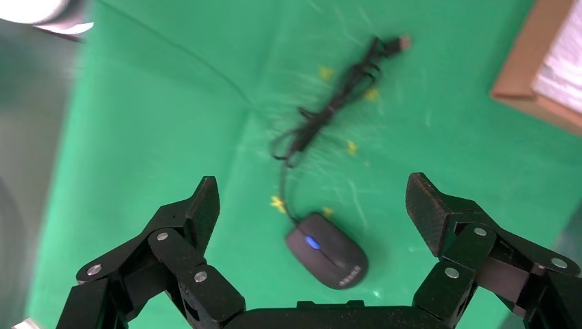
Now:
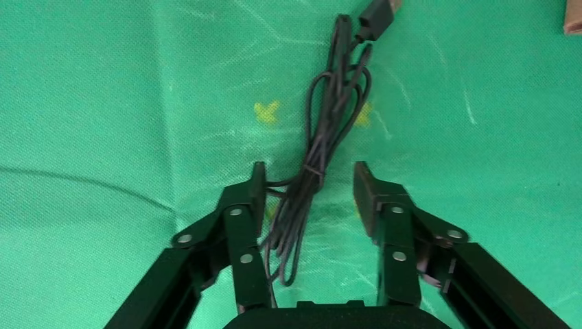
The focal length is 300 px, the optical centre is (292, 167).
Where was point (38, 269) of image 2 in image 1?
[165, 107]
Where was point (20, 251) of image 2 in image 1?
[162, 92]
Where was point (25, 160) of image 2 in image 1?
[189, 43]
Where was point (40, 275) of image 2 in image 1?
[165, 111]
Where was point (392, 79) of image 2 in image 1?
[395, 82]
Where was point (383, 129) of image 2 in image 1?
[380, 108]
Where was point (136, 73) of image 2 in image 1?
[268, 22]
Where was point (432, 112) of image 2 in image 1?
[408, 109]
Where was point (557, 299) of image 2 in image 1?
hidden
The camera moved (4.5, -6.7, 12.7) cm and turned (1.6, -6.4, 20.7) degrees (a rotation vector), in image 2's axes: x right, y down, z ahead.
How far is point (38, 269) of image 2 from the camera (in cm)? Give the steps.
In image 1: (165, 107)
Lens distortion: small
With the camera's turn undone = (165, 107) rotated by (-1.6, 6.4, -20.7) degrees = (192, 158)
Parallax in x = 192 − 38 = 154 px
Pixels from centre = 192 − 292 = -100 px
Depth = (focal length × move right − pixels from centre × move ahead) / parallax = (300 × 4.5 − (-100) × 12.7) / 154 = (1350 − (-1270)) / 154 = 2620 / 154 = 17.0 cm
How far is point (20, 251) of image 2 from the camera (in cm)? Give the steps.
In image 1: (162, 92)
Lens distortion: small
With the camera's turn undone = (162, 92) rotated by (-1.6, 6.4, -20.7) degrees = (184, 146)
Parallax in x = 184 − 20 = 164 px
Pixels from centre = 184 − 292 = -108 px
Depth = (focal length × move right − pixels from centre × move ahead) / parallax = (300 × 4.5 − (-108) × 12.7) / 164 = (1350 − (-1371.6)) / 164 = 2721.6 / 164 = 16.6 cm
